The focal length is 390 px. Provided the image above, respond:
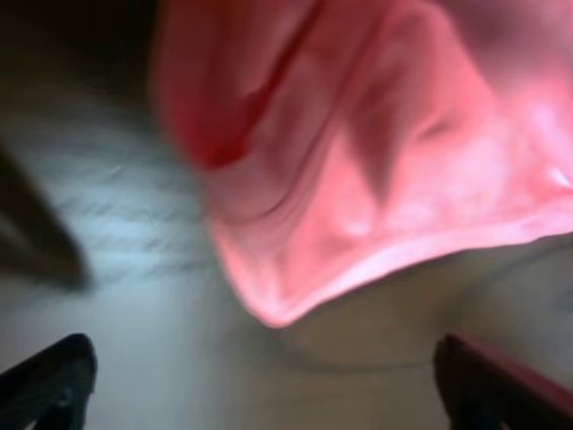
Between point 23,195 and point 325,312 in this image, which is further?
point 325,312

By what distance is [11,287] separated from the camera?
97 millimetres

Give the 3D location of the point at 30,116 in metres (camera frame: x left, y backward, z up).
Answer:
(0.055, -0.080, 0.021)

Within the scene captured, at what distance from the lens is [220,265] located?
12.1 cm

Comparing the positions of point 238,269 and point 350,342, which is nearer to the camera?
point 238,269

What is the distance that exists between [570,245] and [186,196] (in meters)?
0.200

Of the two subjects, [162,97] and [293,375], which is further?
[293,375]

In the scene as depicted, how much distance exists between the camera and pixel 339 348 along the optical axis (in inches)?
6.65

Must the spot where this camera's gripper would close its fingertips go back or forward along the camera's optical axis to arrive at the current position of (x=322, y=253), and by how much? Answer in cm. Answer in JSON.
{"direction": "forward", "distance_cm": 3.6}

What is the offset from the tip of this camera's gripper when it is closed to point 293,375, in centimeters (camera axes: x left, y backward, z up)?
(-0.9, -7.1, -3.5)

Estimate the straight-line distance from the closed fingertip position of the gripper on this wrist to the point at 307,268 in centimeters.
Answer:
4.2

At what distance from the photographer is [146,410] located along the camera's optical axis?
0.141m

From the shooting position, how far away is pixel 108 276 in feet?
0.351

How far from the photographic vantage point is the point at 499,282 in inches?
7.71

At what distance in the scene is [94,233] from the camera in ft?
0.325

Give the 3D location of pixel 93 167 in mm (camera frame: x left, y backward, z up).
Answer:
(47, -91, 11)

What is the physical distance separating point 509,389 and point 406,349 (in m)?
0.128

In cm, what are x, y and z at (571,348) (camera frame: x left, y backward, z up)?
(-20.0, -28.1, -9.4)

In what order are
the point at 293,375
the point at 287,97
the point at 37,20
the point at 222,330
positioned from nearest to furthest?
the point at 37,20 < the point at 287,97 < the point at 222,330 < the point at 293,375

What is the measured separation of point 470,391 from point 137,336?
0.095m

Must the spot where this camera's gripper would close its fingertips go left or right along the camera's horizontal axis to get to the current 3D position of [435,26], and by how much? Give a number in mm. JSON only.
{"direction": "right", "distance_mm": 47}

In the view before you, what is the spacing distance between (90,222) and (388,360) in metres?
0.153

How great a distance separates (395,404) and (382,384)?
0.029 m

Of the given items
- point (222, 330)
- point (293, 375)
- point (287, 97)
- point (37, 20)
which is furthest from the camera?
point (293, 375)

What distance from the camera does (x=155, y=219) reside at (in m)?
0.104

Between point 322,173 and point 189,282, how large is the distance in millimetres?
53

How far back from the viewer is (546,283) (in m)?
0.217
